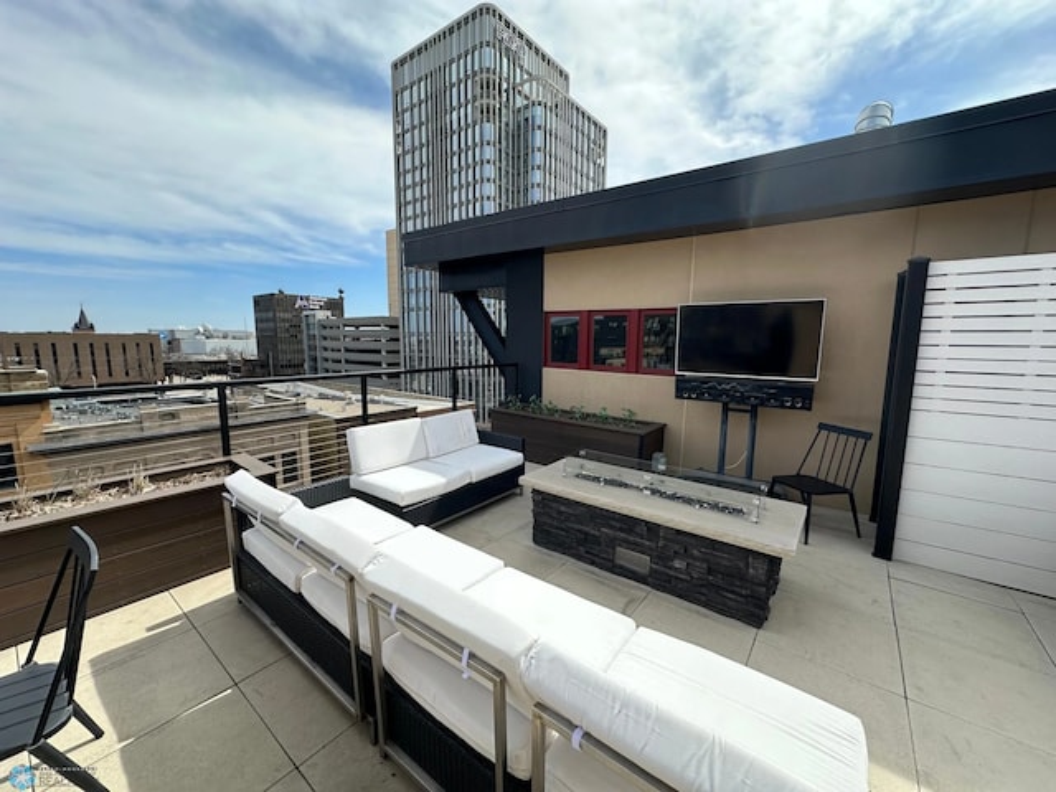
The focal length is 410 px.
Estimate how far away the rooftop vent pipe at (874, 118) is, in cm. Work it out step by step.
Edges: (855, 122), (894, 114)
Physical size ≈ 36.2 cm
Apparent size = √((894 − 855)² + (122 − 114)²) = 40 px
Distance from the camera = focal length × physical size ÷ apparent size = 410 × 36.2 ÷ 40 = 371.1 cm
